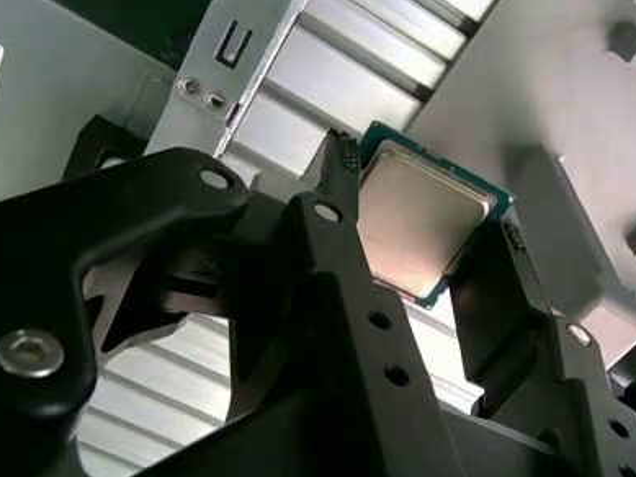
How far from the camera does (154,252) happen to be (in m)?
0.10

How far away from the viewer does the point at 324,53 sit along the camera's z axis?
0.33 meters

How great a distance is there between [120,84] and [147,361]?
0.30 metres

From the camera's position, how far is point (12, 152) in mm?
195

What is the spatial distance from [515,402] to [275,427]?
0.06 meters

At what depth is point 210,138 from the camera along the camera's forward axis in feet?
0.56

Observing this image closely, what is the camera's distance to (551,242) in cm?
27.2

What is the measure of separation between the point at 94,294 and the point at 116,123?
10.9 centimetres

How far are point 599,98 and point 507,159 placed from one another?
0.179 ft

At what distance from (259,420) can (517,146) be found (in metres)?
0.29

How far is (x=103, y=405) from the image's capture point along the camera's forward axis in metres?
0.47

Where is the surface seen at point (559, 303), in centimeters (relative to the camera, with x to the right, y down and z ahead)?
(9.0, 2.4, 23.3)

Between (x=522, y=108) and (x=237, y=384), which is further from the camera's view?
(x=522, y=108)

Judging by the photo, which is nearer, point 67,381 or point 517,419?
point 67,381

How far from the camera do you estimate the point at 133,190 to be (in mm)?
98

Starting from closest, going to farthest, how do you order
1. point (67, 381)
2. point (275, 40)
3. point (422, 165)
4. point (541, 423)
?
point (67, 381) < point (541, 423) < point (422, 165) < point (275, 40)

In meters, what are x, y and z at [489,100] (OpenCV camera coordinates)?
(0.088, -0.070, 0.326)

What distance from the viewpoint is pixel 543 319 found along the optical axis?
12.0 cm

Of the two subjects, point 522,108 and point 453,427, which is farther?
point 522,108

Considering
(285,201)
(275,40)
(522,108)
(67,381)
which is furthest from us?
(522,108)

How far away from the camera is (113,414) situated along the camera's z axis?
0.47m

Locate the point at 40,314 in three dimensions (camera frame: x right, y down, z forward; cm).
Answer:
(-3.0, 0.8, 7.2)
